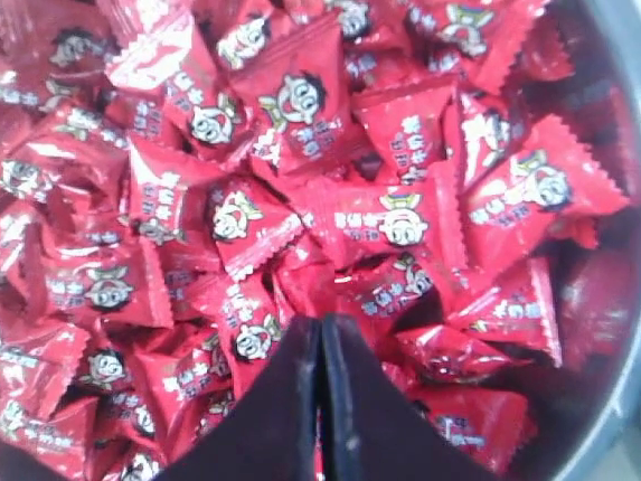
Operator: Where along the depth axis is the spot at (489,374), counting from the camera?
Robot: 163 mm.
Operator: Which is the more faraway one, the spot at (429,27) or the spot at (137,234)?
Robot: The spot at (137,234).
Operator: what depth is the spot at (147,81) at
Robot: 148 mm.
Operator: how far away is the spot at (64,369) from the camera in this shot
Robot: 170 mm.
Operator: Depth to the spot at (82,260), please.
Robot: 159 mm.
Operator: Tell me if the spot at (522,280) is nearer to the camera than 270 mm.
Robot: Yes.
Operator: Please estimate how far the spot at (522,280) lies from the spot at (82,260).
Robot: 128 mm.
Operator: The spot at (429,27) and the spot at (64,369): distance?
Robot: 143 mm.
